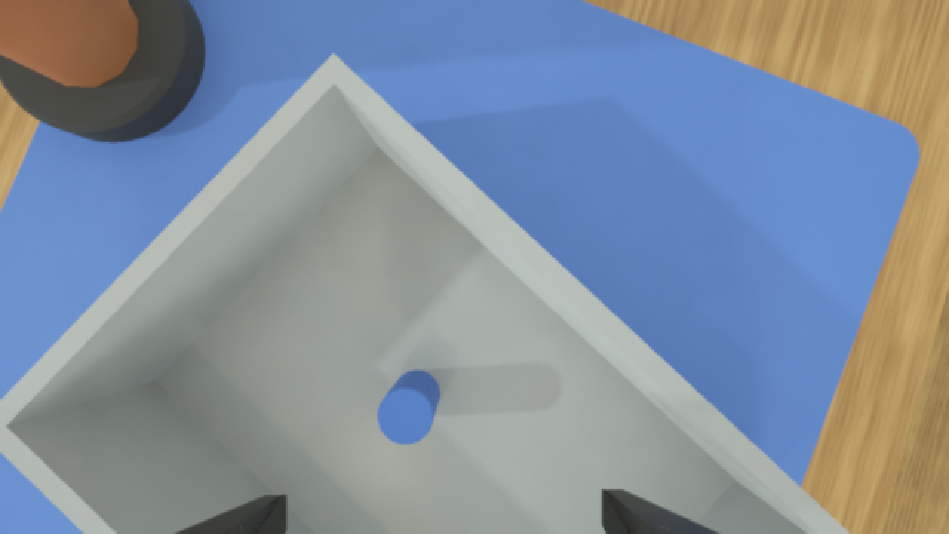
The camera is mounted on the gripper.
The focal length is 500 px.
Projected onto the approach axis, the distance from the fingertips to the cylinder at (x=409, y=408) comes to 7.2 centimetres.
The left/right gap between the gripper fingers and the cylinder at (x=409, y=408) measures 1.7 centimetres to the left.
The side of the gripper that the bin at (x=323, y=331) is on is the left.
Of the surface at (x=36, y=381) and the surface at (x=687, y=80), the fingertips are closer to the surface at (x=36, y=381).
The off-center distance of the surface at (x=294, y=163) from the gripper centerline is 5.9 centimetres to the left.
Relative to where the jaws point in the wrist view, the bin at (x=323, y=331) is 2.9 centimetres up.
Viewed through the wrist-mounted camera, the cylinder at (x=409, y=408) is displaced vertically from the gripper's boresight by 0.4 centimetres up.
